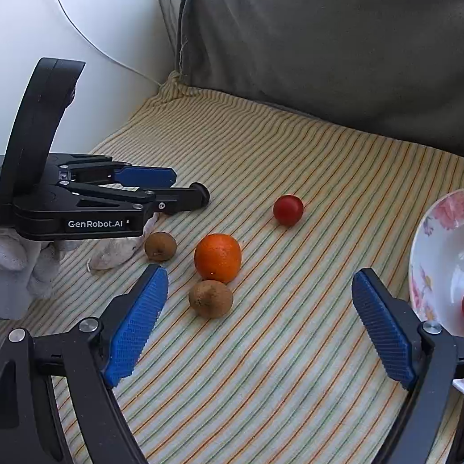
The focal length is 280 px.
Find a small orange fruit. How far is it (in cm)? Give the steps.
Position in the image: (217, 254)
Endpoints: (194, 253), (241, 261)
Span in the image = √((241 − 194)² + (261 − 253)²) = 48 px
Physical span ≈ 3.4 cm
Distance = focal length × physical span ÷ span in the image = 280 × 3.4 ÷ 48 = 19.8 cm
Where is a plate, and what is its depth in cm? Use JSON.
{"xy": [457, 236], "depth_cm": 17.4}
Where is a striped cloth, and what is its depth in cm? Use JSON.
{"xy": [274, 397], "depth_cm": 13.3}
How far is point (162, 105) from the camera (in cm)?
42.8
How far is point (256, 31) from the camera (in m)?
0.298
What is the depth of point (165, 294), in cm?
11.1
